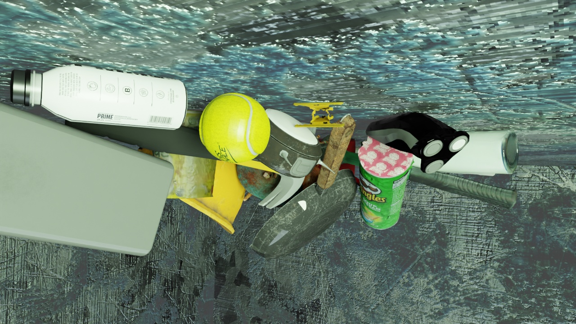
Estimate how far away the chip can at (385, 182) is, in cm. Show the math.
Edge pixels: (389, 146), (369, 226)
Actual size across the line of sight ≈ 12.8 cm
Size in pixels = √((389 - 369)² + (226 - 146)²) = 82 px
Focal length ≈ 410 px
Distance = focal length · actual size / size in pixels = 410 · 12.8 / 82 = 64.0 cm
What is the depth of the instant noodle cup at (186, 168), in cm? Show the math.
Edge pixels: (187, 113), (212, 195)
Actual size across the line of sight ≈ 11.1 cm
Size in pixels = √((212 - 187)² + (195 - 113)²) = 86 px
Distance = focal length · actual size / size in pixels = 410 · 11.1 / 86 = 52.9 cm
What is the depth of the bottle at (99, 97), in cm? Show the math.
Edge pixels: (11, 88), (187, 103)
Actual size across the line of sight ≈ 13.1 cm
Size in pixels = √((187 - 11)² + (103 - 88)²) = 177 px
Distance = focal length · actual size / size in pixels = 410 · 13.1 / 177 = 30.3 cm
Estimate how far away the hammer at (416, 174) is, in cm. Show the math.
Edge pixels: (322, 152), (511, 207)
Actual size across the line of sight ≈ 32.5 cm
Size in pixels = √((511 - 322)² + (207 - 152)²) = 197 px
Distance = focal length · actual size / size in pixels = 410 · 32.5 / 197 = 67.6 cm
